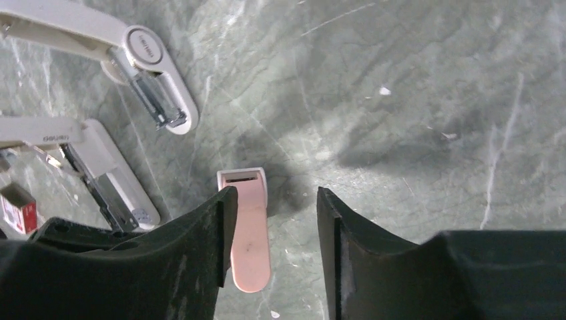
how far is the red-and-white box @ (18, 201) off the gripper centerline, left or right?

left 32.7 cm

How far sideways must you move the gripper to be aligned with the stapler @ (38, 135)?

left 16.4 cm

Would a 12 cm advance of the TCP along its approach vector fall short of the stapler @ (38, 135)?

no

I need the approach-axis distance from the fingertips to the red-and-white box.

10.4 cm

